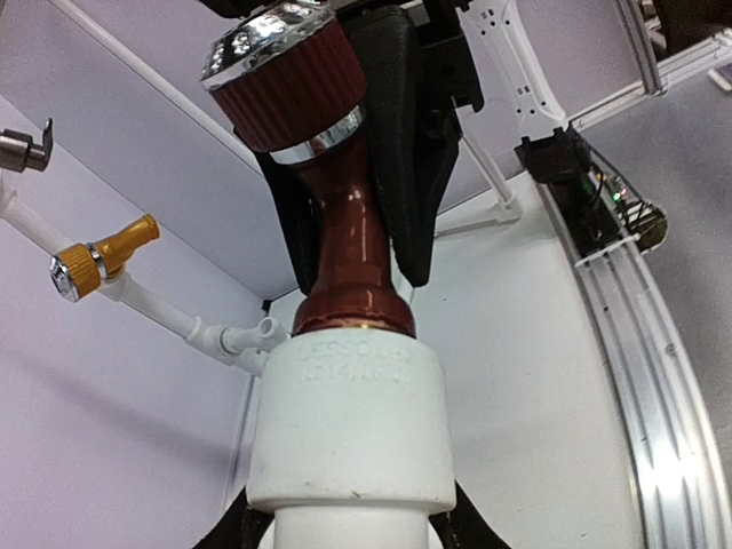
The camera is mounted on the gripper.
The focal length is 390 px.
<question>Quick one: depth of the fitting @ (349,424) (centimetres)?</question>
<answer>5.4</answer>
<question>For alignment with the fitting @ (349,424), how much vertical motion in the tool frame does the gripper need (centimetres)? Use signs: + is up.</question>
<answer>4.3</answer>
